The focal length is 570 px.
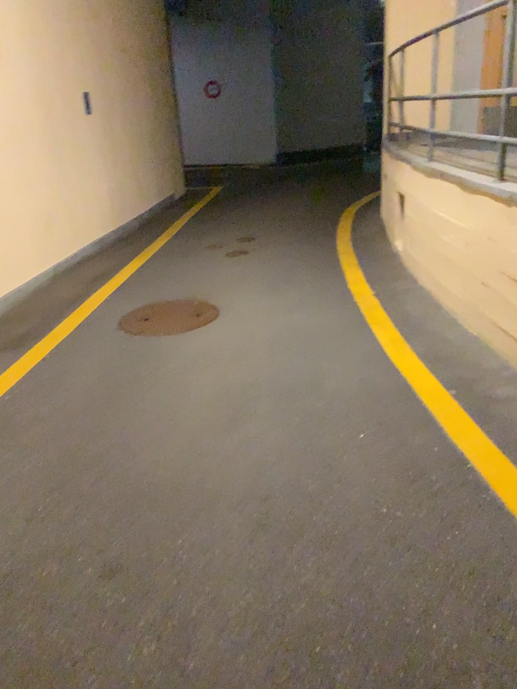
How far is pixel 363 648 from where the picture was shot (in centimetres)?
160

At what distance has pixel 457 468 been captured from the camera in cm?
232

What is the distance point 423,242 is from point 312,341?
4.39 ft

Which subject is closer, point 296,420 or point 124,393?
point 296,420

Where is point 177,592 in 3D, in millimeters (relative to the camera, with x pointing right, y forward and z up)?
(-254, 1823, -815)

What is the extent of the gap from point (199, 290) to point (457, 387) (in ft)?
8.31

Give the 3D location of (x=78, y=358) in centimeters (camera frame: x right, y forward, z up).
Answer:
(-118, 374, -14)

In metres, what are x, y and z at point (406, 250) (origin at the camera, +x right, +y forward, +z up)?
(1.23, 4.72, 0.72)

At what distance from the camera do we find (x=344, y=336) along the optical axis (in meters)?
3.68

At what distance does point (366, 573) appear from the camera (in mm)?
1840

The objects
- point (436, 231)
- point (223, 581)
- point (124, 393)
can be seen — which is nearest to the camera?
point (223, 581)

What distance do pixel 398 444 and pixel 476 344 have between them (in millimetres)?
1185

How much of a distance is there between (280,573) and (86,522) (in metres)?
0.79

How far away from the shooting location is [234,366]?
3404mm

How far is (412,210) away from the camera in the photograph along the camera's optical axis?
4.43 meters

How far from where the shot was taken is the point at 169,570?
1.91 m

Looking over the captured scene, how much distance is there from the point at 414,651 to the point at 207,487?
1.01m

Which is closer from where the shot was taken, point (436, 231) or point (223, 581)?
point (223, 581)

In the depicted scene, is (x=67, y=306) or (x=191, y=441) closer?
(x=191, y=441)

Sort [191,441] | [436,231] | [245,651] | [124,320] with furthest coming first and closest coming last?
[124,320], [436,231], [191,441], [245,651]

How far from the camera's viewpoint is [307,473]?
2359 mm

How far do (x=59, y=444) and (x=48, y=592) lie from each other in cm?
96

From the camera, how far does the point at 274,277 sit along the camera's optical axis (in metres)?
5.00
